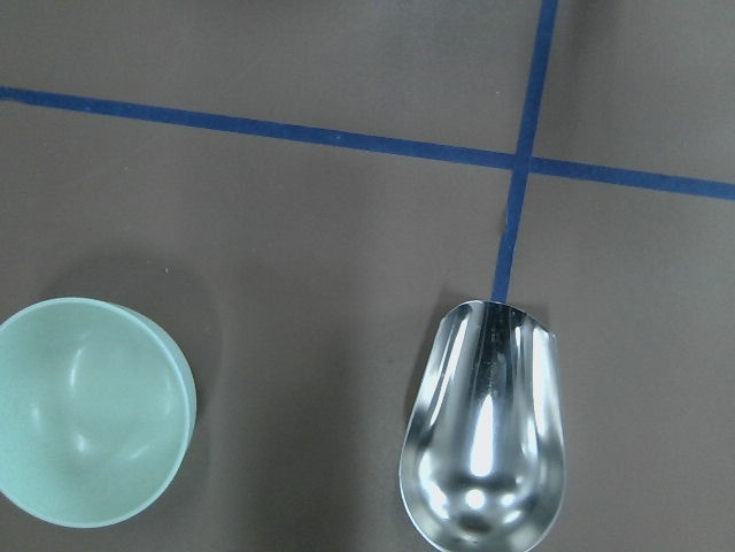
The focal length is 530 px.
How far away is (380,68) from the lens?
13.29 inches

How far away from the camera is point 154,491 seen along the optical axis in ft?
1.010

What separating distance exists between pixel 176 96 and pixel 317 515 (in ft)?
0.958

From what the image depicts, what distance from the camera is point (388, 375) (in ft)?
1.139

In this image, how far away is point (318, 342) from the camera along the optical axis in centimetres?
34.9

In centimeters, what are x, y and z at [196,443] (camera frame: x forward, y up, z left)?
(35.9, -11.4, 11.6)

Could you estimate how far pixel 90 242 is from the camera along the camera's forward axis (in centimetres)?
35.6

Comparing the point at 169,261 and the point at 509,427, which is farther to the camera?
the point at 169,261

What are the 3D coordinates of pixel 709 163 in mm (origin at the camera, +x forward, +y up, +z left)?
(328, 68, -211)

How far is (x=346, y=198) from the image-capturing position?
1.126 feet

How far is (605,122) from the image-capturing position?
0.331 meters

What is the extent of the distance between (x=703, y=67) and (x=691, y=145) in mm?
48

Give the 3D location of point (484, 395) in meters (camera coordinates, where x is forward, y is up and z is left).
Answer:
(0.322, -0.073, -0.070)

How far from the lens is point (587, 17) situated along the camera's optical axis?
1.077 feet

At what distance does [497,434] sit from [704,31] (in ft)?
0.908

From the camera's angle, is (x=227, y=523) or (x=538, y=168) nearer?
(x=538, y=168)

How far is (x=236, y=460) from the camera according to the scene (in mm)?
357

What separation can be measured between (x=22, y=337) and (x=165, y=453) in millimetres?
112

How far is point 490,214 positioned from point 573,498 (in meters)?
0.191

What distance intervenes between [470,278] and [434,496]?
136 mm
